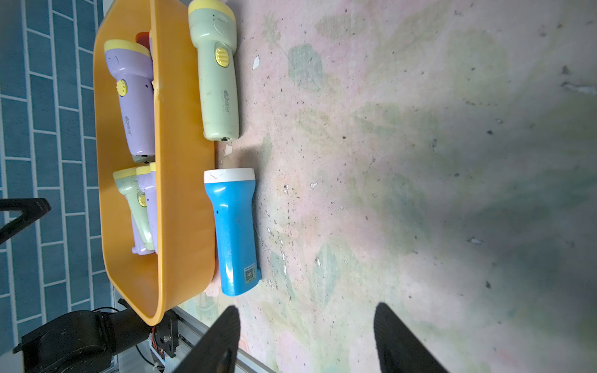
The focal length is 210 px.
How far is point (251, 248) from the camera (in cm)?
21.3
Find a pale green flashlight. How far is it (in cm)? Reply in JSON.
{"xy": [218, 84], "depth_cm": 21.0}
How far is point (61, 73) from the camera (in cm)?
52.5
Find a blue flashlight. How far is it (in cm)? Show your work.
Location: (233, 232)
Endpoints: (229, 168), (238, 295)
Size in pixels = sqrt((238 - 229)^2 + (295 - 168)^2) = 127 px
Physical size: about 11.4 cm
Distance = focal length * physical size / size in pixels = 210 * 11.4 / 127 = 18.9 cm
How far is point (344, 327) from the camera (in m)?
0.172
